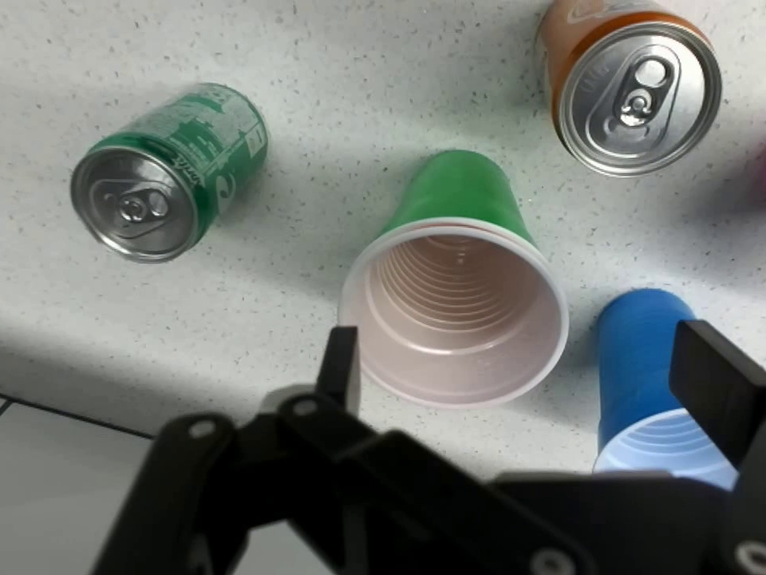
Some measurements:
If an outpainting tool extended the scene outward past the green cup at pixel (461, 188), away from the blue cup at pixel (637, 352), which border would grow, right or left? left
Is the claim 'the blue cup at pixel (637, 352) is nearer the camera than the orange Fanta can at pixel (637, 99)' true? no
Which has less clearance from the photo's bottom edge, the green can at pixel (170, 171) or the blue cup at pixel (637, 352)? the blue cup
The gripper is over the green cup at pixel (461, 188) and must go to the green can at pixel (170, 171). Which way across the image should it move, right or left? left
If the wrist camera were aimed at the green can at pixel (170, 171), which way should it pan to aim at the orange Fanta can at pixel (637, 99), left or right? right
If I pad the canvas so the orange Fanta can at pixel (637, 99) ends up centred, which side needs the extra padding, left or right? right
